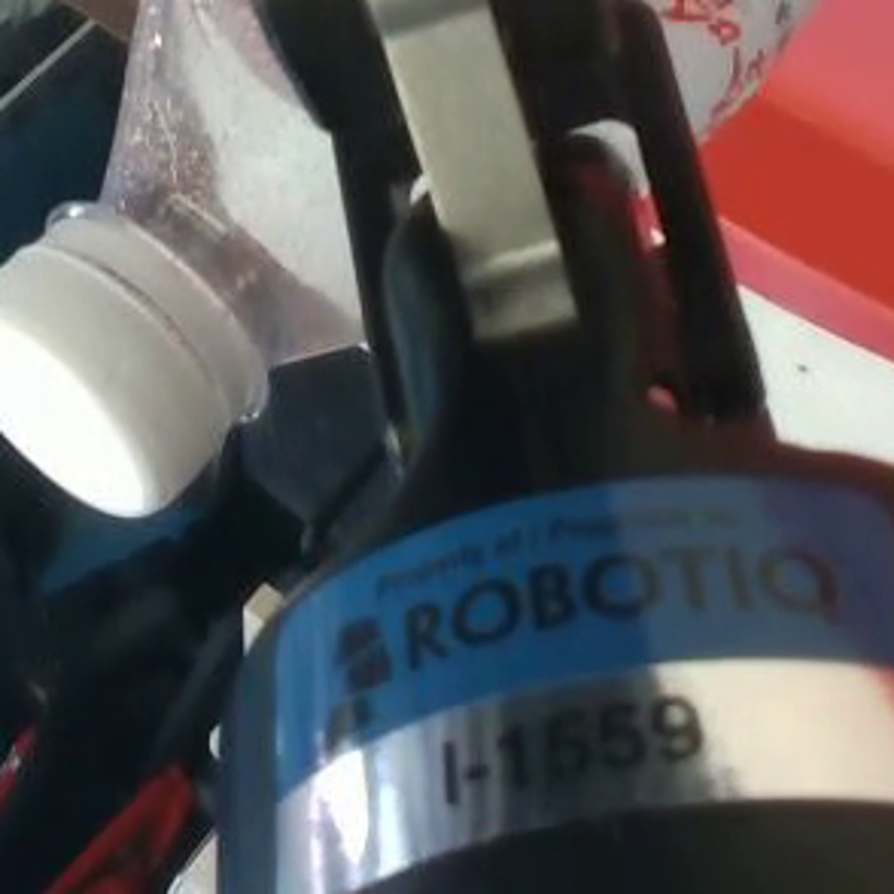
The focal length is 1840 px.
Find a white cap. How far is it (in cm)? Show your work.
Pixel: (95, 351)
Endpoints: (7, 263), (209, 465)
Apparent size = √((209 - 7)² + (465 - 263)²) = 286 px
Real size ≈ 3.6 cm
Depth = focal length · real size / apparent size = 1840 · 3.6 / 286 = 23.2 cm
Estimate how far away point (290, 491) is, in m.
1.797
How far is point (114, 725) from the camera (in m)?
2.653
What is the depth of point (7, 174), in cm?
210.2
